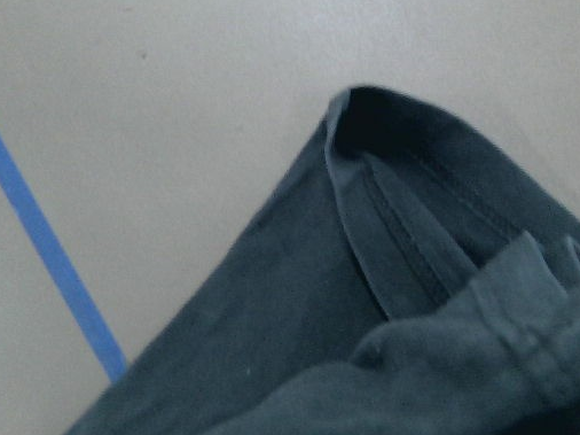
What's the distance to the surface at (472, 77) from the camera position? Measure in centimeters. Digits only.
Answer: 19.0
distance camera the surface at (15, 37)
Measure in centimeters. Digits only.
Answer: 22.7
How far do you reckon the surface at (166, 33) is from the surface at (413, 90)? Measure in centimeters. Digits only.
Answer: 10.0
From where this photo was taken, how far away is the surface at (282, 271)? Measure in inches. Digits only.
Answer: 7.7
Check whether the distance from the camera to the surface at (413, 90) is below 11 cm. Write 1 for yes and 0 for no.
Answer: 0
